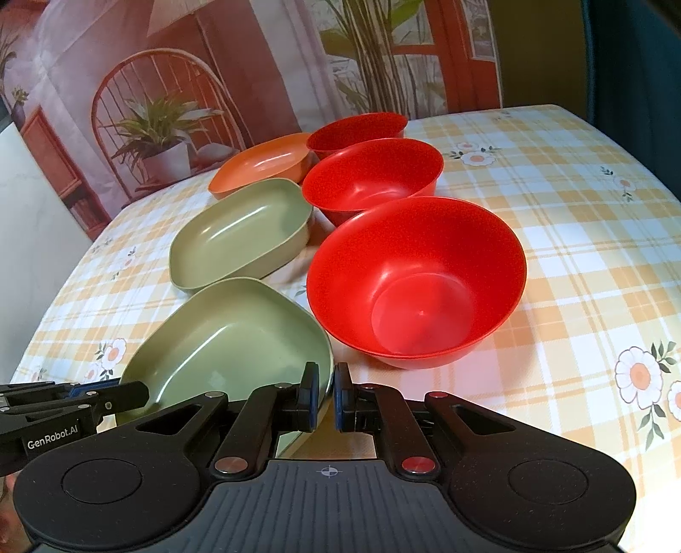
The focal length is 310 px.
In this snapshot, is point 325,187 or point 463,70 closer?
point 325,187

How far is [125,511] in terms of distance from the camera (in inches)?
1.45

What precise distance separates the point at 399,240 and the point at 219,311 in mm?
129

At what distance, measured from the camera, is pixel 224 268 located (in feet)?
1.012

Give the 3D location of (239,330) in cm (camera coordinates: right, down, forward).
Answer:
(-5.6, 2.2, 20.4)

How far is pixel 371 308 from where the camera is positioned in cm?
20.5

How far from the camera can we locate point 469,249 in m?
0.181

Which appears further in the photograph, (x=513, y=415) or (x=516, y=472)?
(x=513, y=415)

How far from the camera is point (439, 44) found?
0.383 metres

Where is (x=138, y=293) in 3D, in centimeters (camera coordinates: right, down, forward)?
(-21.9, -0.5, 33.2)

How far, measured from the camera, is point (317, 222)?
29.5 centimetres

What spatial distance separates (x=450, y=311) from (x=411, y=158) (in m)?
0.157

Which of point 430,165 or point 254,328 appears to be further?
point 430,165

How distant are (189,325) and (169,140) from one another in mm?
601

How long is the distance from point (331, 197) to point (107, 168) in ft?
2.480

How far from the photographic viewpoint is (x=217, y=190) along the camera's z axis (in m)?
0.403

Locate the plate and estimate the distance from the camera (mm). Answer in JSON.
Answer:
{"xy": [230, 340], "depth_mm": 202}

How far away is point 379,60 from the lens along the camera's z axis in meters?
0.432
